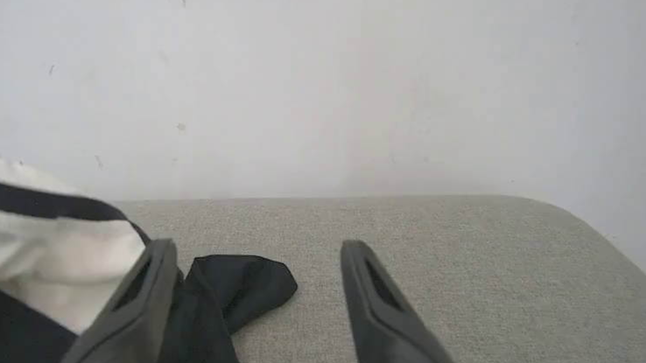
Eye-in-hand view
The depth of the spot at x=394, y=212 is 0.444 metres.
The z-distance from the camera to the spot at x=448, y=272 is 0.354 metres.
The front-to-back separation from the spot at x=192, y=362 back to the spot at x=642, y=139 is 0.346 metres.
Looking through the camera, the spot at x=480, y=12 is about 0.497 metres away.
